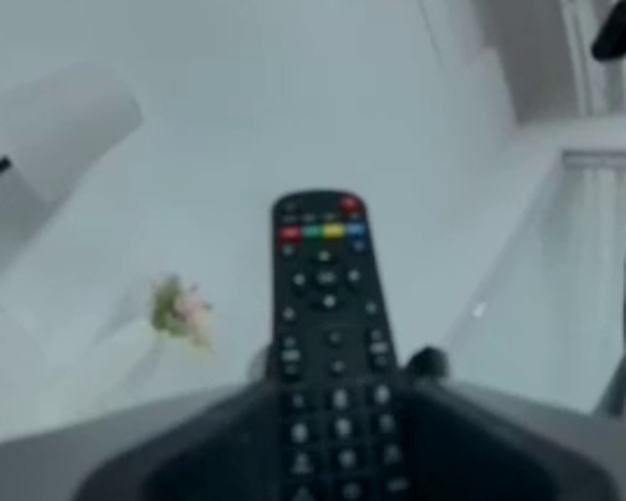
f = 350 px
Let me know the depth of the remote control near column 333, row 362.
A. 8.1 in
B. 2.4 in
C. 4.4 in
C
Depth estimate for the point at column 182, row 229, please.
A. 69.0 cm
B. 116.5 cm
A
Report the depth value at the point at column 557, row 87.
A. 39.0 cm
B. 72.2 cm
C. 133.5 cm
C
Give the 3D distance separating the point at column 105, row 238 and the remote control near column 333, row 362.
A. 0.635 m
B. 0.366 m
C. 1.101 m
A
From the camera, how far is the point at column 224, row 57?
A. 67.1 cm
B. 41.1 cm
A
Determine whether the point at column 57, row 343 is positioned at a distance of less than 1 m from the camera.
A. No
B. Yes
B
